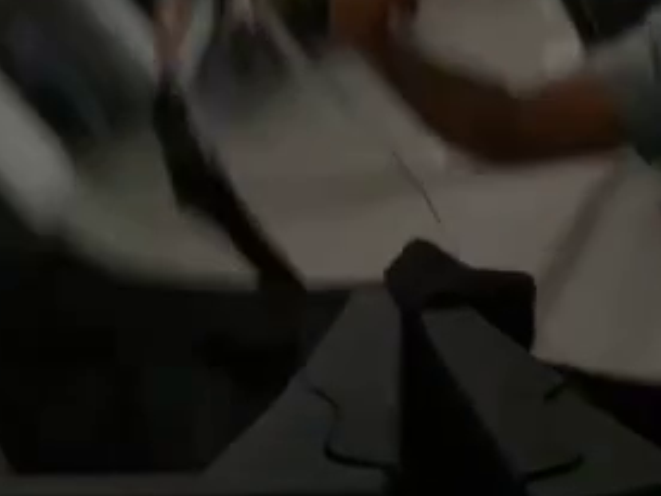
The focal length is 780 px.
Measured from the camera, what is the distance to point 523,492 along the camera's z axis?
2.40 inches

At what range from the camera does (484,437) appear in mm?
70

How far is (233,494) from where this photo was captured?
36mm

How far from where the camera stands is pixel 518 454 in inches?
2.52

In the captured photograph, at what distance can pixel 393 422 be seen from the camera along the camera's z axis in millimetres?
69

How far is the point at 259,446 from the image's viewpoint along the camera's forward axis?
0.065m

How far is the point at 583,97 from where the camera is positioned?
0.747 m
